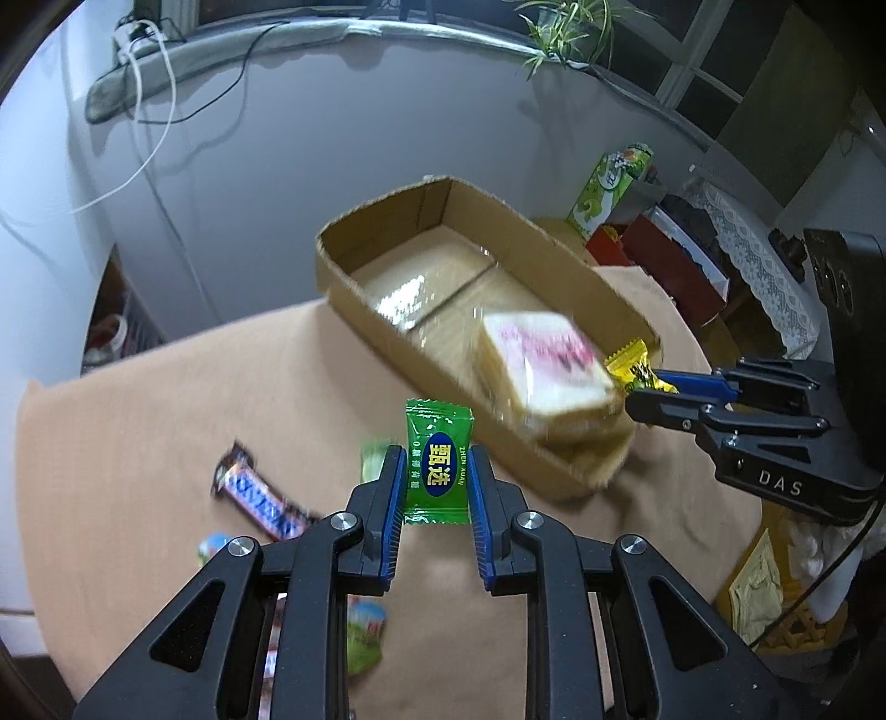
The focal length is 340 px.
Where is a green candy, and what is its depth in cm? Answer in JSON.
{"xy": [438, 428], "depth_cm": 12.0}
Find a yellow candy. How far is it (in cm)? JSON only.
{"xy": [629, 366], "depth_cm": 17.8}
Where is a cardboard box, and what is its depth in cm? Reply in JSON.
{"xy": [441, 231], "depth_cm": 33.4}
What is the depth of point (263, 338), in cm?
24.2
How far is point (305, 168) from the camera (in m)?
0.50
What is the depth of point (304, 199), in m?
0.55
